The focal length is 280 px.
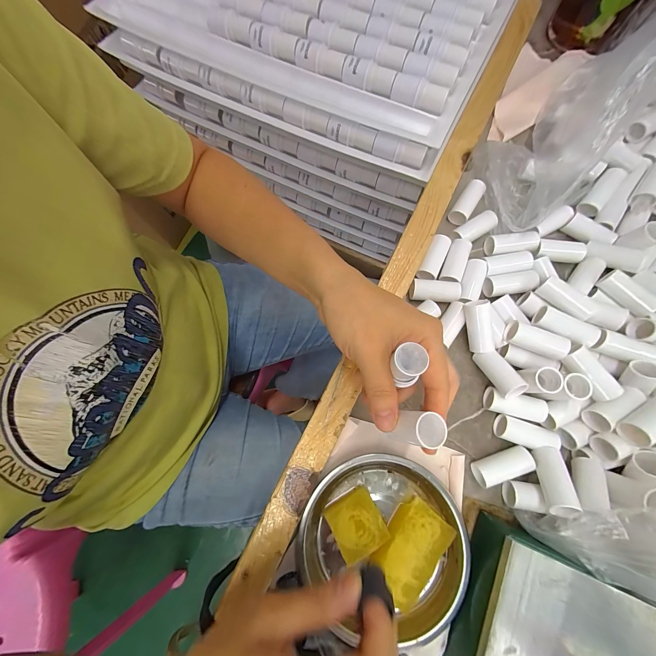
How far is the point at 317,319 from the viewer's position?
0.45 metres

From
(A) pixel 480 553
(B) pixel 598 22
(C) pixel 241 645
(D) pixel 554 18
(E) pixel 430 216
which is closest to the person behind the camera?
(C) pixel 241 645

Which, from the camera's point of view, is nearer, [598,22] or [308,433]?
[308,433]

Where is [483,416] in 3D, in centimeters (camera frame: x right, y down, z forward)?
(14.6, 8.3, 26.4)

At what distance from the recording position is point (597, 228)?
11.37 inches

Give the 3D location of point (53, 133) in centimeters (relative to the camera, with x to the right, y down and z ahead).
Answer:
(-16.3, -11.5, 16.7)

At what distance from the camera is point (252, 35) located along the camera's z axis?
316 millimetres

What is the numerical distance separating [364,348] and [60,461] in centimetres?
22.0

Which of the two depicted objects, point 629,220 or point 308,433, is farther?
point 629,220

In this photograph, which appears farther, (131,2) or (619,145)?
(131,2)

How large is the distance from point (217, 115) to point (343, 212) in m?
0.22

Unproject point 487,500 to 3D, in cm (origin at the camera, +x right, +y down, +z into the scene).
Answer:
(14.0, 15.1, 24.6)

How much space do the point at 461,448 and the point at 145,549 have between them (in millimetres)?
997

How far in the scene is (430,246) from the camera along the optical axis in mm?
283

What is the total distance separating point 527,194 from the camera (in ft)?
0.99

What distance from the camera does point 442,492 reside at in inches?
9.15

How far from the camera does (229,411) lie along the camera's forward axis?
0.40 meters

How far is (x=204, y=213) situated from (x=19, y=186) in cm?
14.4

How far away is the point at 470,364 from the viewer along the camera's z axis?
0.28 meters

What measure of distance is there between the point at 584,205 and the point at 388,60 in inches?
10.15

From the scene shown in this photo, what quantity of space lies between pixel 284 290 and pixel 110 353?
0.25 m

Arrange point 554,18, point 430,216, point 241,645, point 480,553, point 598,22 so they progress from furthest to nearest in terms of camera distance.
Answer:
1. point 554,18
2. point 598,22
3. point 430,216
4. point 480,553
5. point 241,645

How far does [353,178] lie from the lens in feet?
1.21
